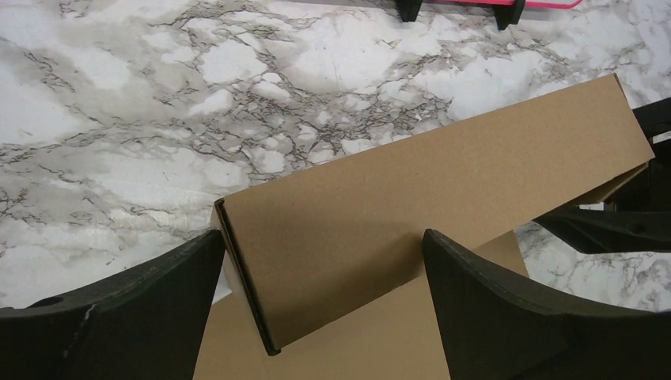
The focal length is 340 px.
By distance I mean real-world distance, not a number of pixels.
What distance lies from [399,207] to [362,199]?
0.060ft

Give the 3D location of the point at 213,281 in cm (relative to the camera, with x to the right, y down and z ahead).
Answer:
(-5.0, 3.5, 13.6)

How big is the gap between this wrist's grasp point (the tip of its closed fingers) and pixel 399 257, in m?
0.04

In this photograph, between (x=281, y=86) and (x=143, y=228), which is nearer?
(x=143, y=228)

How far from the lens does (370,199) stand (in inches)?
6.01

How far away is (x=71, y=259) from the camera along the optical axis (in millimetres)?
253

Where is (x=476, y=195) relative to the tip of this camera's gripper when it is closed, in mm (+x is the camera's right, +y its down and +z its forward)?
(76, -18, 21)

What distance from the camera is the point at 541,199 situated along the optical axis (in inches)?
7.17

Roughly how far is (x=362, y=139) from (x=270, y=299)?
245 mm

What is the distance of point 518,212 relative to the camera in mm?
177

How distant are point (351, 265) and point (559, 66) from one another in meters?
0.50

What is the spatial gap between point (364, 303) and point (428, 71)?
1.063 feet

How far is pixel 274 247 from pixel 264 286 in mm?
16

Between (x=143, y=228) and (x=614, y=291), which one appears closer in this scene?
(x=143, y=228)

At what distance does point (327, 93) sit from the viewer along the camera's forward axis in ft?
1.13

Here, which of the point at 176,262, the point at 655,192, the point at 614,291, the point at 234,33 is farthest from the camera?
the point at 614,291

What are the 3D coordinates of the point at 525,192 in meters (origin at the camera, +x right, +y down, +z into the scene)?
(0.098, -0.001, 0.180)

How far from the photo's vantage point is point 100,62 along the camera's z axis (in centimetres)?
27.5

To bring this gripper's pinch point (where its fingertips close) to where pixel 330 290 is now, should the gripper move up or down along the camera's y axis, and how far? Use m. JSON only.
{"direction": "down", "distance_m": 0.021}

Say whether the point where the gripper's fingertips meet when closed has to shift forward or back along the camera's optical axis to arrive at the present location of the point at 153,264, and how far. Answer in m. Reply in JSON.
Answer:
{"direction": "back", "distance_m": 0.047}

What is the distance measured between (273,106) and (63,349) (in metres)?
0.28

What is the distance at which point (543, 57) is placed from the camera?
1.537 ft

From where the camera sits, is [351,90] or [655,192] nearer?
[655,192]

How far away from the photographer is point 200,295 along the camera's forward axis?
0.12 m

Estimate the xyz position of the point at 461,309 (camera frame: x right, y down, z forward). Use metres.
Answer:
(0.037, 0.035, 0.104)

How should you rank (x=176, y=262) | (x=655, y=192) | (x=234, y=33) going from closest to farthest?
(x=176, y=262), (x=655, y=192), (x=234, y=33)

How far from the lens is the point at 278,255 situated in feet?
0.45
